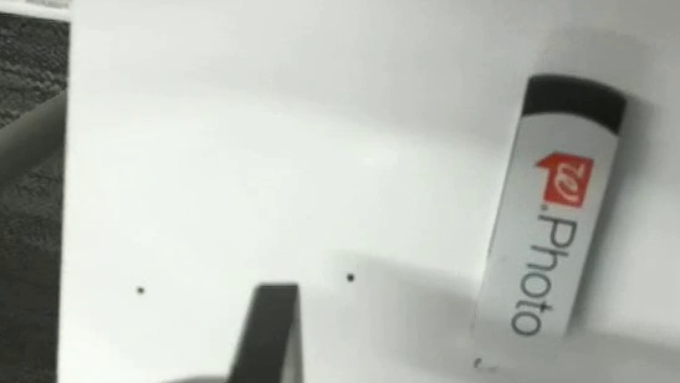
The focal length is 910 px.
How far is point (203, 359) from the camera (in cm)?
20.8
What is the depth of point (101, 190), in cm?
19.7
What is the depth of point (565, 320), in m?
0.187
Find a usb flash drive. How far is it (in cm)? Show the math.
Location: (553, 216)
Edges: (520, 345), (581, 78)
Apparent size = √((581 − 520)² + (345 − 78)²) = 274 px
Actual size ≈ 5.6 cm
Depth = focal length × actual size / apparent size = 910 × 5.6 / 274 = 18.6 cm
